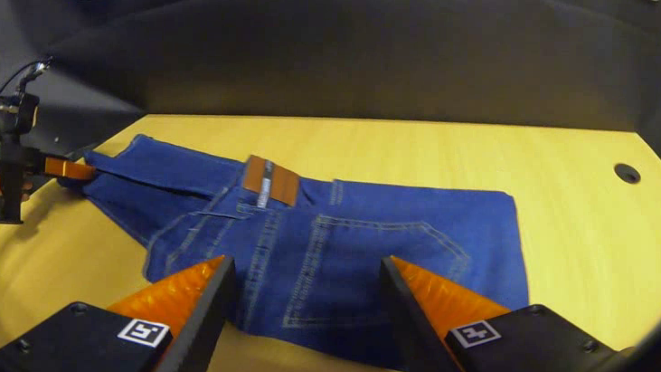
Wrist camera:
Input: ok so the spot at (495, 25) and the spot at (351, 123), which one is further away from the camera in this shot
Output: the spot at (351, 123)
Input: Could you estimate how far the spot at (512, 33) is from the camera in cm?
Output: 29 centimetres
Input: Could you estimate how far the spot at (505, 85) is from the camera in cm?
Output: 37 centimetres
